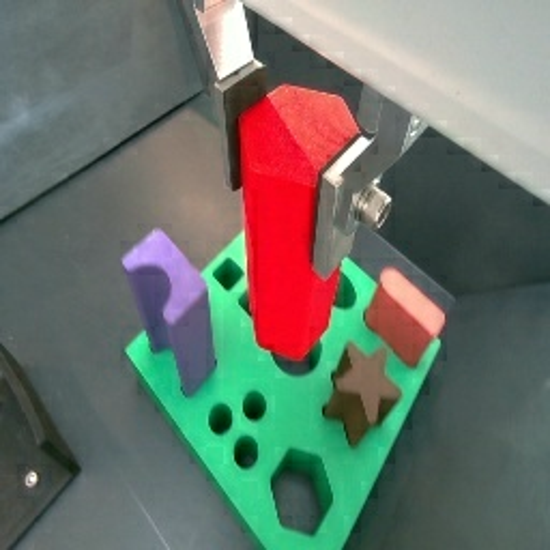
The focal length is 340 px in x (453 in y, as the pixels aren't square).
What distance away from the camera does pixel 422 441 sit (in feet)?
1.050

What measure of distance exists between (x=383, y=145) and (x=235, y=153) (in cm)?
6.6

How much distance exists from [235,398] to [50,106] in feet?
1.394

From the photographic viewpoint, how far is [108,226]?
0.457 meters

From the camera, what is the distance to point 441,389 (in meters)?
0.348

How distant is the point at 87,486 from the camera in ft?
1.024

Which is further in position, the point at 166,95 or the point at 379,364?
the point at 166,95

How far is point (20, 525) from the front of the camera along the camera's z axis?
290mm

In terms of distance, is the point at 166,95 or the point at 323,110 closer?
the point at 323,110

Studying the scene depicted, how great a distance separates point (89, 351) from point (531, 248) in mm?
498

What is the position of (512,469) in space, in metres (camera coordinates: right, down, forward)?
(0.188, 0.113, 0.257)

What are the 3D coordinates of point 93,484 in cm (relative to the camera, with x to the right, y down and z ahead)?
(-16.6, 14.9, 31.4)

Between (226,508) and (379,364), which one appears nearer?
(379,364)

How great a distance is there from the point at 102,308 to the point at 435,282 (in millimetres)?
428

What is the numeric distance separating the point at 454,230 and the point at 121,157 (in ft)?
1.586

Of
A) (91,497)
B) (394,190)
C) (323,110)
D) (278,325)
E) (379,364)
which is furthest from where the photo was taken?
(394,190)

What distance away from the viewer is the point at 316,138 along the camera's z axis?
13.2cm

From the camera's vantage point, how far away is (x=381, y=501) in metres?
0.300

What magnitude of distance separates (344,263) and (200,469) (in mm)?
228

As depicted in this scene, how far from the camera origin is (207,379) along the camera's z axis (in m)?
0.316

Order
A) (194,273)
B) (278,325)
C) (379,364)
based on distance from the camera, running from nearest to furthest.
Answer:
1. (278,325)
2. (194,273)
3. (379,364)

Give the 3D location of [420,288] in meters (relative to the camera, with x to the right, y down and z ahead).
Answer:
(0.201, 0.014, 0.444)

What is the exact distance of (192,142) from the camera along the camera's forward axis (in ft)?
1.807
